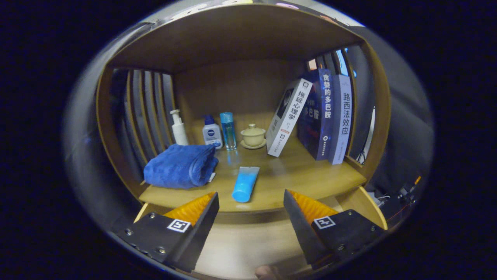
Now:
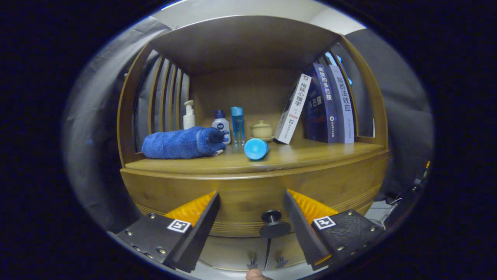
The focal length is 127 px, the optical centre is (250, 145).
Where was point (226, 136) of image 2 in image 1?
[217, 142]
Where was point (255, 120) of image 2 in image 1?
[246, 122]
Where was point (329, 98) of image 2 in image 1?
[328, 115]
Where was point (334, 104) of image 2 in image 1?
[332, 122]
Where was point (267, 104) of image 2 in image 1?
[259, 103]
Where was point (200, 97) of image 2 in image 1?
[187, 96]
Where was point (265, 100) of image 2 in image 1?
[257, 98]
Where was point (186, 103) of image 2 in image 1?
[172, 112]
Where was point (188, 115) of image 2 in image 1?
[177, 125]
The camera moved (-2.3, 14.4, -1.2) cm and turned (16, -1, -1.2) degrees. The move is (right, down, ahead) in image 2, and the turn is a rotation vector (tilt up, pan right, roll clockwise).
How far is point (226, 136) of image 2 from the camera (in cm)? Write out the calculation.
In image 1: (217, 142)
Lens distortion: small
Without the rotation = (217, 142) rotated by (-16, 1, 1.2) degrees = (218, 177)
Disparity in y = 177 - 136 = 41 px
Pixels from centre = 177 - 145 = 32 px
Depth = (focal length * move down - pixels from centre * move ahead) / disparity = (127 * 14.4 - 32 * (-1.2)) / 41 = (1828.8 - (-38.4)) / 41 = 1867.2 / 41 = 45.5 cm
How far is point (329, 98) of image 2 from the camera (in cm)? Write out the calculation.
In image 1: (328, 115)
Lens distortion: too large to triangulate
Estimated depth ≈ 27.5 cm
